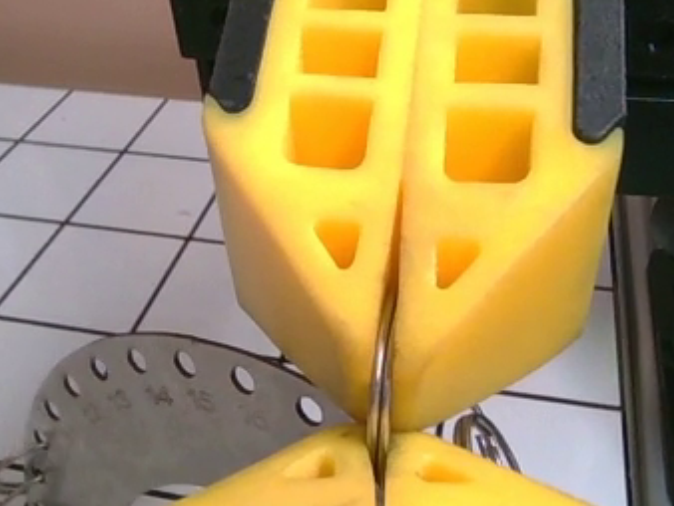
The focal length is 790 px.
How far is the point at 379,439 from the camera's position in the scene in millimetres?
86

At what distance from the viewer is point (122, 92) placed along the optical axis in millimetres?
833

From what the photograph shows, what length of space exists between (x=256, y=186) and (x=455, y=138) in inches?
0.98

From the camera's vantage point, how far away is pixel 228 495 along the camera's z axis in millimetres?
77

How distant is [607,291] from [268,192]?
468 mm

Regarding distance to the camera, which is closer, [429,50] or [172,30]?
[429,50]

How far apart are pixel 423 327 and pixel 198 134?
2.070 feet

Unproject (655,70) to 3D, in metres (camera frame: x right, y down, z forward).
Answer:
(0.059, -0.034, 0.141)

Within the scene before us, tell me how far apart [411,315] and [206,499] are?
27mm

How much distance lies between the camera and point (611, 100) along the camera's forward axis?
9.1 centimetres

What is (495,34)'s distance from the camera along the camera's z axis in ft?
0.318

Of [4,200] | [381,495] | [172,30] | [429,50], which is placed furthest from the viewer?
[172,30]

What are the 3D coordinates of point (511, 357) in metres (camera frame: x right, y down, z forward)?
(0.021, 0.013, 0.097)

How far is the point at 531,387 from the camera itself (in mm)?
460

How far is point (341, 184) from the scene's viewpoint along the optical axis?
90mm

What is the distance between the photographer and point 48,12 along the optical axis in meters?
0.794

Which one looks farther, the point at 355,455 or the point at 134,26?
the point at 134,26
